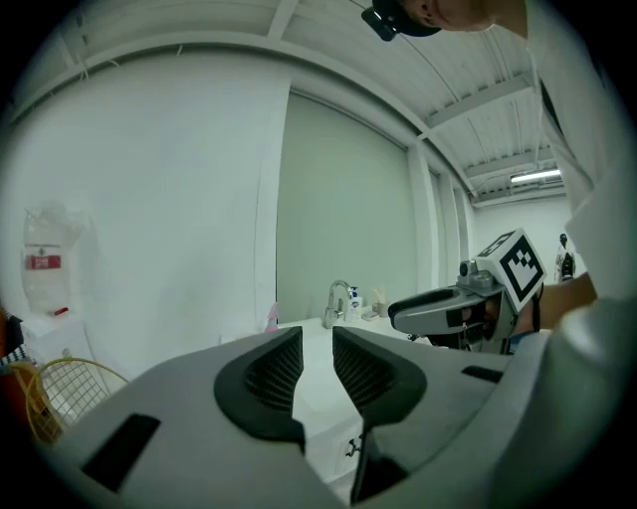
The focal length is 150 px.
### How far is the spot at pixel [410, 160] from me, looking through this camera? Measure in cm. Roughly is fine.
161

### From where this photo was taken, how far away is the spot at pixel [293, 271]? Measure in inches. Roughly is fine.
35

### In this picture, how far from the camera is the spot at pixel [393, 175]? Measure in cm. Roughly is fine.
144

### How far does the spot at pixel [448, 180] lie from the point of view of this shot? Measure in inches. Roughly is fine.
78

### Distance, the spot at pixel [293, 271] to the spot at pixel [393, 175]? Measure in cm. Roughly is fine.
149

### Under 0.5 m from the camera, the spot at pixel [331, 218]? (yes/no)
no

